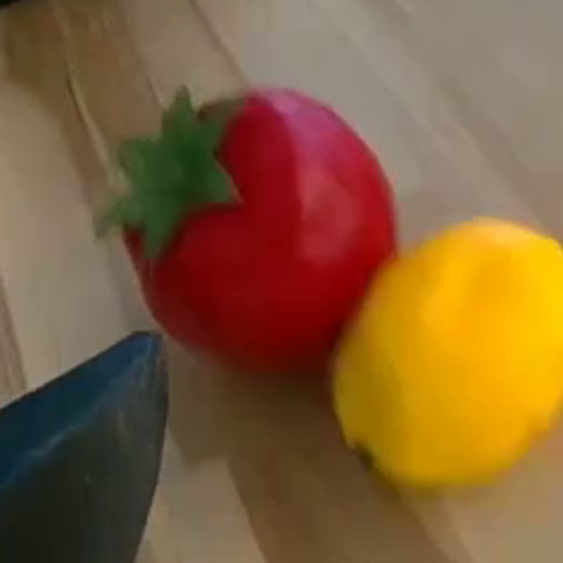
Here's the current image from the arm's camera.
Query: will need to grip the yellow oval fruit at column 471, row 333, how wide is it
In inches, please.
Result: About 1.9 in
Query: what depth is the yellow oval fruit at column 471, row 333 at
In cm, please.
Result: About 16.1 cm
